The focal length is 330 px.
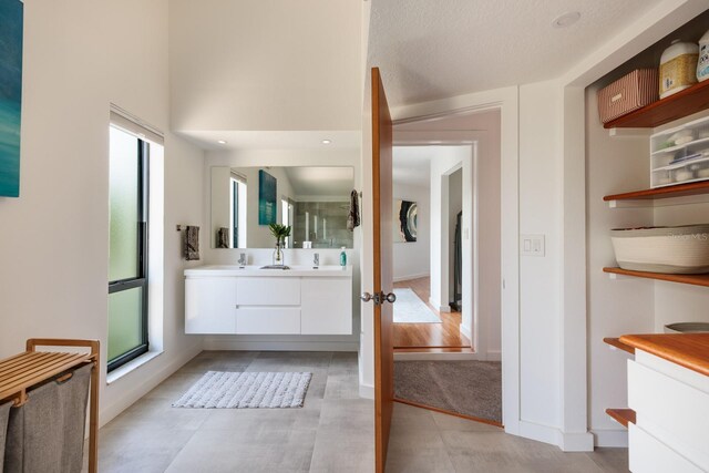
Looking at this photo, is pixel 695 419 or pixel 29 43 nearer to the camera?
pixel 695 419

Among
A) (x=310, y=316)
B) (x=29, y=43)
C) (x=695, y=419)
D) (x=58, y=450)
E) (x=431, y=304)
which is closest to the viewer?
(x=695, y=419)

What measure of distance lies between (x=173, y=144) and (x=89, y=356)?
1.94m

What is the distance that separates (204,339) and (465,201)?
3.23 metres

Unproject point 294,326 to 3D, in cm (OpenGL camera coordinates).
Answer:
(-54, -80, -294)

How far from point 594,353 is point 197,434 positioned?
2.32 m

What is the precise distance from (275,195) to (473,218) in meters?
2.06

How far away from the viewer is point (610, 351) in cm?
180

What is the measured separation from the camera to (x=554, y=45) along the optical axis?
5.10 feet

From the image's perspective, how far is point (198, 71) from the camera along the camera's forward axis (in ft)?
9.14

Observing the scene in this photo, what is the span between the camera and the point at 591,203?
1812mm

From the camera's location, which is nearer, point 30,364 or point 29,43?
point 30,364

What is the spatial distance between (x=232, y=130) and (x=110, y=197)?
1045mm

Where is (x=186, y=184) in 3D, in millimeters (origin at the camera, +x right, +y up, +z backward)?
(-1547, 480, -3049)

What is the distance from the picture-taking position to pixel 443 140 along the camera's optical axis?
3047 millimetres

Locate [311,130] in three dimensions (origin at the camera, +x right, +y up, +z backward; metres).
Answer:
(-0.36, 0.90, -2.80)

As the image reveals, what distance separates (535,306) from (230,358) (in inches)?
106

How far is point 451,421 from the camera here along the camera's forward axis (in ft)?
6.97

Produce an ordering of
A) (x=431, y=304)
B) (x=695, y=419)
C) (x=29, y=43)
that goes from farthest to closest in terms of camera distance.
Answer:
(x=431, y=304) → (x=29, y=43) → (x=695, y=419)

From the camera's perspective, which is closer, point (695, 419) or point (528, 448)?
point (695, 419)

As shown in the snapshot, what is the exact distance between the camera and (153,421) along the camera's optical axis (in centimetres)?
210

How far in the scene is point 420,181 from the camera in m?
7.52

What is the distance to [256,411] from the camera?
7.32ft
